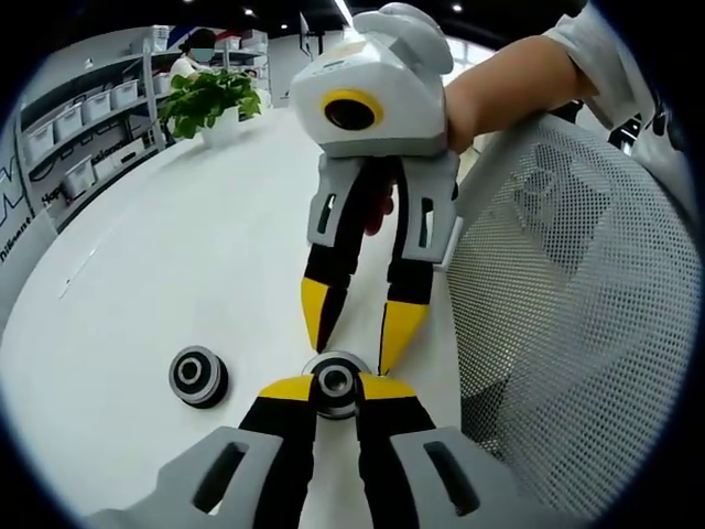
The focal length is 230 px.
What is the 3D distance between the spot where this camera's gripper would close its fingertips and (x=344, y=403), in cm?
1.7

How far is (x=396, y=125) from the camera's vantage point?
0.091 meters

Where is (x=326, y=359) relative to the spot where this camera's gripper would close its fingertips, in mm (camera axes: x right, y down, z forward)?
(-15, -5, 15)

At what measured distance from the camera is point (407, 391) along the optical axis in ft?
0.285

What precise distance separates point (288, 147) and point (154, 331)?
50.2 centimetres

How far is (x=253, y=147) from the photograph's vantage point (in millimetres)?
534

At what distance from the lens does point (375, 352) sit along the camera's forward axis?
0.153m

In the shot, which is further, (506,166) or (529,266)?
(506,166)

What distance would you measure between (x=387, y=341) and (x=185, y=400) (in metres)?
0.132

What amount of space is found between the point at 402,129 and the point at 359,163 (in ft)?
0.144

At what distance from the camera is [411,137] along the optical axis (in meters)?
0.096

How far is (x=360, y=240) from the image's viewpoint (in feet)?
0.515

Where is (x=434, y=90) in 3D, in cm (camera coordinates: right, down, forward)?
(4.1, -8.3, 8.0)

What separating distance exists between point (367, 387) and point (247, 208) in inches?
10.89

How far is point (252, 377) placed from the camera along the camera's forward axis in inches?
5.35

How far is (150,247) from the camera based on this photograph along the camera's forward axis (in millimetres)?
237

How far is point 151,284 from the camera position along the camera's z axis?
0.190 metres

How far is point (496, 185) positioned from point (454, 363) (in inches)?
7.29

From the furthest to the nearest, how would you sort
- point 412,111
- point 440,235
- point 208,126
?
point 208,126
point 440,235
point 412,111

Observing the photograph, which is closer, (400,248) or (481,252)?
(400,248)

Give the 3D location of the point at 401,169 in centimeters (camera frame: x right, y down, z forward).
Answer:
(3.1, -5.5, 11.9)

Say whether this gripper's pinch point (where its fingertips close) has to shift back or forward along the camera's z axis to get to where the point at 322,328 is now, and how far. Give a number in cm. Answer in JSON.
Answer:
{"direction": "forward", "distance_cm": 2.9}

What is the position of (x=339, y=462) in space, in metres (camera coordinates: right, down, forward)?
(-0.004, 0.110, 0.099)

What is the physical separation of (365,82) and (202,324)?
0.645ft

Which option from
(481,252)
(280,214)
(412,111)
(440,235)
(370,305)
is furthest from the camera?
(280,214)

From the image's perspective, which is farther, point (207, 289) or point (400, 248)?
point (207, 289)

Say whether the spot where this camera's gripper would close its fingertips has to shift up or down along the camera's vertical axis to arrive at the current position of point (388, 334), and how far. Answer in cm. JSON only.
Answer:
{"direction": "up", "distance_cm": 2.3}
